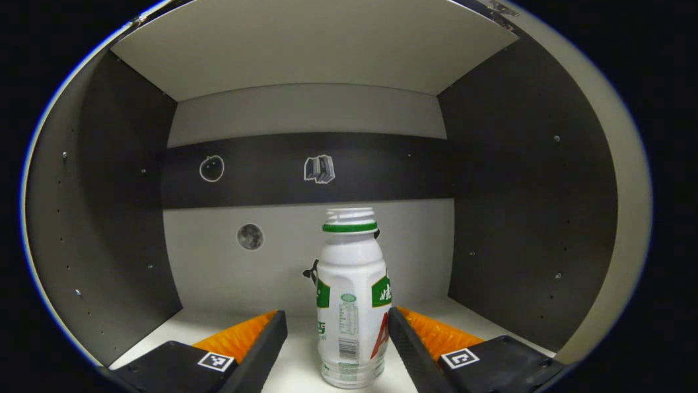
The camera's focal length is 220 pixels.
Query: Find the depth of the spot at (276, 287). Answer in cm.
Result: approx. 28.0cm
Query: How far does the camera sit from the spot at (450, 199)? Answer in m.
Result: approx. 0.343m
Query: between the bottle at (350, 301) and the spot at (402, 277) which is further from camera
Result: the spot at (402, 277)
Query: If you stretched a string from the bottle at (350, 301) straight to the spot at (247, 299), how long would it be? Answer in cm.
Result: approx. 24.3cm
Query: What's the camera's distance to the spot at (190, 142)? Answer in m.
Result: approx. 0.265m
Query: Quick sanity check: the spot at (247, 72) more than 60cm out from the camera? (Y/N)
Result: N
